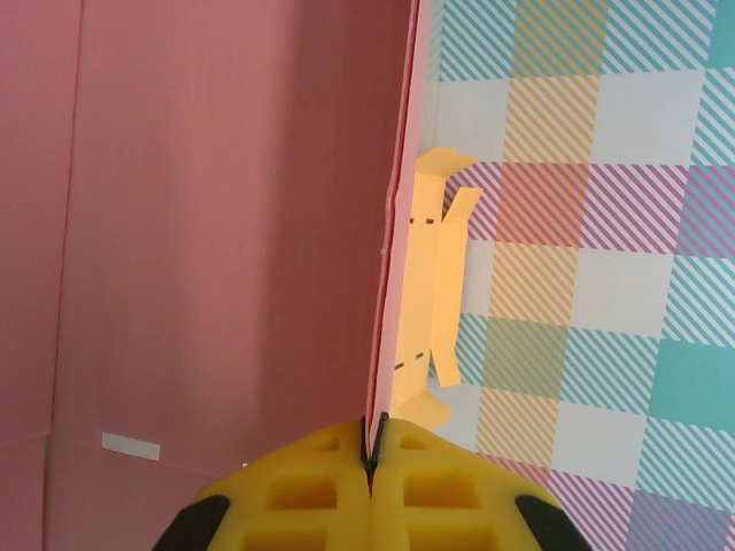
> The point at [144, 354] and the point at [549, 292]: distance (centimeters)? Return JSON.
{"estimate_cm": 46.1}
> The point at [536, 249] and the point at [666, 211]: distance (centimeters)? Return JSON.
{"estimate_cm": 12.7}
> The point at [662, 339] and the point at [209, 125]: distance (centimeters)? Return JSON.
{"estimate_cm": 50.4}
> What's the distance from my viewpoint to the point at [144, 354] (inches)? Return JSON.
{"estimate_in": 5.0}
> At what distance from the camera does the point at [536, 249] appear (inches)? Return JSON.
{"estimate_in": 19.6}
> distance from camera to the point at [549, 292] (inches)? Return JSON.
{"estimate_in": 19.7}
